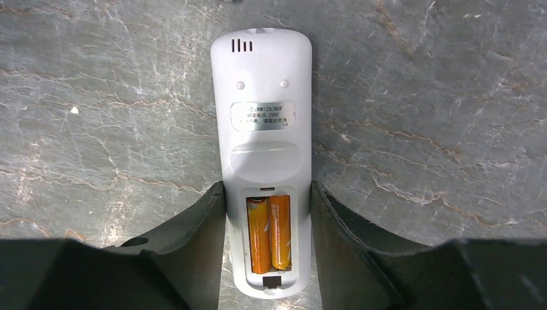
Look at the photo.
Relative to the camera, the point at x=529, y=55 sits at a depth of 127 mm.
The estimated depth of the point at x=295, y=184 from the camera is 134 mm.
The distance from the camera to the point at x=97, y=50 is 140 mm.
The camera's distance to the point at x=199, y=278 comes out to 84 mm.
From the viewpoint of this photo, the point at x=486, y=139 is 143 mm away.
